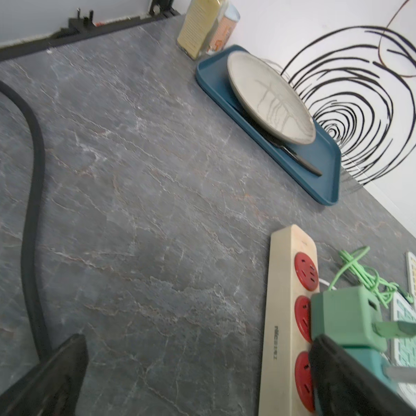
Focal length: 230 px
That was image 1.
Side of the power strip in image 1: right.
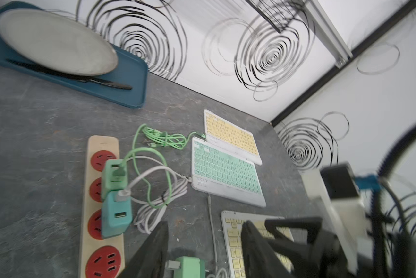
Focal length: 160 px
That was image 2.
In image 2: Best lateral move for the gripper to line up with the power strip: left.
